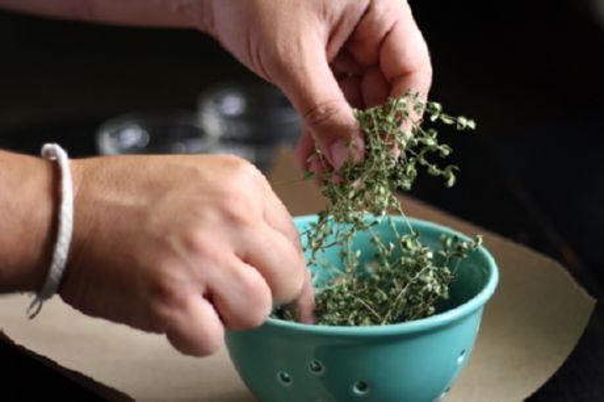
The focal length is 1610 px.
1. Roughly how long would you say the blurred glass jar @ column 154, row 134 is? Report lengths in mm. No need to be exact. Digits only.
75
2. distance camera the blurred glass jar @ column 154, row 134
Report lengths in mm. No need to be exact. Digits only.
1041
